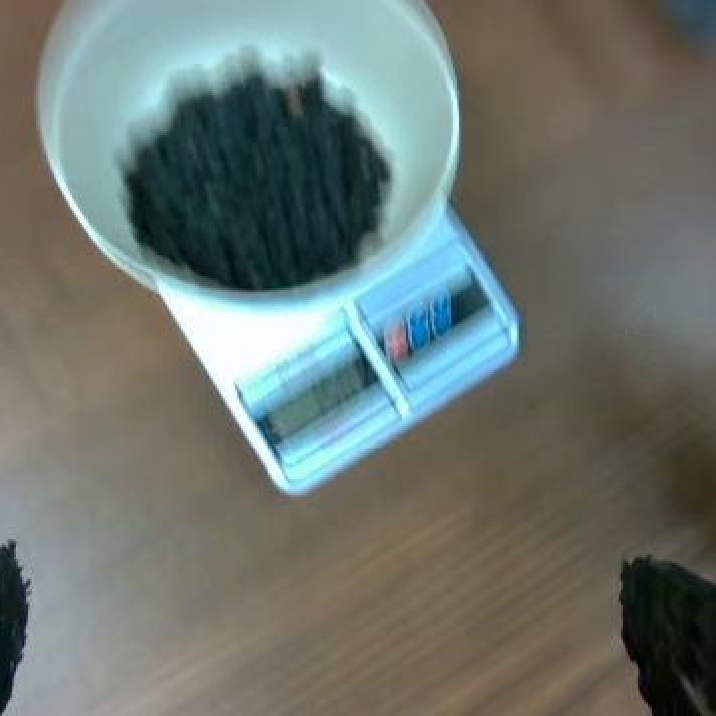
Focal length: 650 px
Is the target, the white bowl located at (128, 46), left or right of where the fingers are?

left

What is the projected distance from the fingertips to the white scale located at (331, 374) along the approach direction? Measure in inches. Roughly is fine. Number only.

9

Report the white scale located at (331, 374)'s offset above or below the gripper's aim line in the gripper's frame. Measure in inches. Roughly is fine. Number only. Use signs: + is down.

3

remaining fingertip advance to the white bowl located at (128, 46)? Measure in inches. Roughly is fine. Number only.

10

